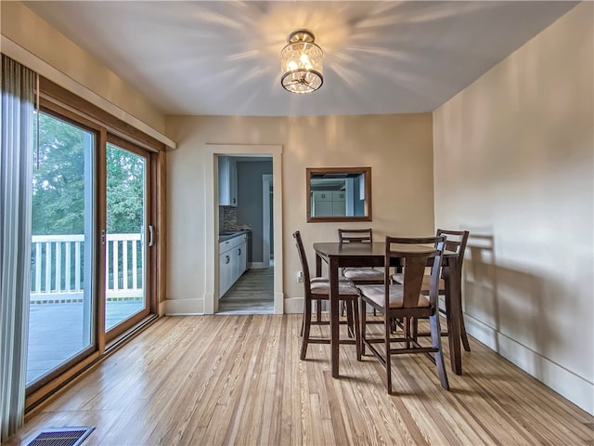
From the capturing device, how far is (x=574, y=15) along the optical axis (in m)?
1.67

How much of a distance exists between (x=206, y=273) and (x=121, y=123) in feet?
5.92

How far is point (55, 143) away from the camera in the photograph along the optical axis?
6.28ft

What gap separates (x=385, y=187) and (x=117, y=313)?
3.21 meters

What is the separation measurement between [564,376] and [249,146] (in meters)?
3.35

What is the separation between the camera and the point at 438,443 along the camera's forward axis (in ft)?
4.54

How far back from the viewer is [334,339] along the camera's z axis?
6.47 feet

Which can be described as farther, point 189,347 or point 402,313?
point 189,347

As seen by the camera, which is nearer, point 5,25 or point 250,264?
point 5,25

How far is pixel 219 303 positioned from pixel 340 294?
2.27m

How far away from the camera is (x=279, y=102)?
2961 millimetres

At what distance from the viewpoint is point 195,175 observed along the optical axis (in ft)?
11.1

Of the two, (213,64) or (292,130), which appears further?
(292,130)

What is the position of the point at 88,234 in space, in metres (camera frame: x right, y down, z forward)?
(-1.65, 0.09, 2.22)

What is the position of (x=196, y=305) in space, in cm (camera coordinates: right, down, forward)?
(-121, 99, 336)

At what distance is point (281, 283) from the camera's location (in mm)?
3383

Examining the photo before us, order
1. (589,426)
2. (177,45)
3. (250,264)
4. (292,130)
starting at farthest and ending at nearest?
1. (250,264)
2. (292,130)
3. (177,45)
4. (589,426)

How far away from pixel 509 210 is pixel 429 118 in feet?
5.50

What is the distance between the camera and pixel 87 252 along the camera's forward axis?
2207 mm

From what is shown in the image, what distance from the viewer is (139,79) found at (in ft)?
8.14

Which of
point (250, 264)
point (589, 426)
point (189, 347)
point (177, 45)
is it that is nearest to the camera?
point (589, 426)

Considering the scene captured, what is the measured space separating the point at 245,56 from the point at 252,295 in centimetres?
314

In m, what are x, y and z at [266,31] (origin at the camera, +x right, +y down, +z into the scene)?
(-0.20, -1.25, 1.83)
